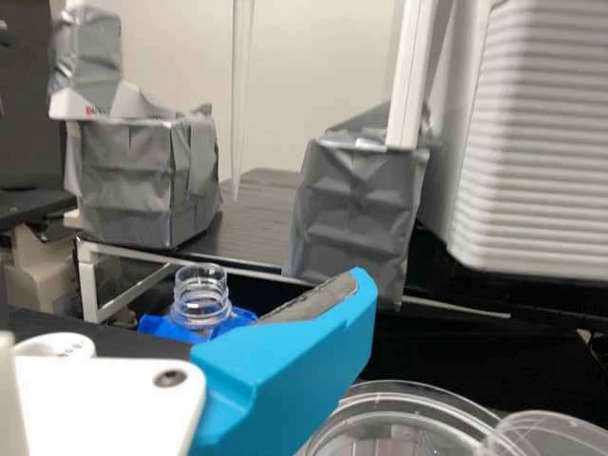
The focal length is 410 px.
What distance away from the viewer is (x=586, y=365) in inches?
21.16

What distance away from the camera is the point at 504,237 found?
262 millimetres

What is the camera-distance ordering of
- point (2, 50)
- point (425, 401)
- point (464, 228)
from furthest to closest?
point (2, 50)
point (464, 228)
point (425, 401)

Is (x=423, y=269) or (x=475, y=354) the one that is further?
(x=475, y=354)

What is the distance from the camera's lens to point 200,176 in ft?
1.32

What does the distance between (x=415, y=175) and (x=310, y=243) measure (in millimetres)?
92

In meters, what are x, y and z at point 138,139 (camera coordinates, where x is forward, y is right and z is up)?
(0.353, -0.140, 0.076)

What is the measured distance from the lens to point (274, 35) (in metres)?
0.84

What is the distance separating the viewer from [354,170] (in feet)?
0.95

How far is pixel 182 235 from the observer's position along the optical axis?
0.39m

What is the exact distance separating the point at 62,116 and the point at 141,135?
6.0cm

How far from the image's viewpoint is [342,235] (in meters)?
0.31

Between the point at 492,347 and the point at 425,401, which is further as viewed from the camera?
the point at 492,347

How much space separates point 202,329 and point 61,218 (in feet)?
0.81

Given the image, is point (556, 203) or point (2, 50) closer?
point (556, 203)

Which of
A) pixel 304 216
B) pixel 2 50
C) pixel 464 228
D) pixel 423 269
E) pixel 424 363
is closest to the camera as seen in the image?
pixel 464 228

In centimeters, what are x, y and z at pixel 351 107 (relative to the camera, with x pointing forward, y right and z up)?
(83.2, 9.5, 24.3)

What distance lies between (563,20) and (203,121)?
30.8 centimetres

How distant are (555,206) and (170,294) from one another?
526 mm

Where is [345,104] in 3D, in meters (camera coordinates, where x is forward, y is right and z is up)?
(0.835, 0.084, 0.250)

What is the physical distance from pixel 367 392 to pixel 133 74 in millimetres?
976

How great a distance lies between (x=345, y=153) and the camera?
28.9cm

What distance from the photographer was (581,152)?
24.5 cm
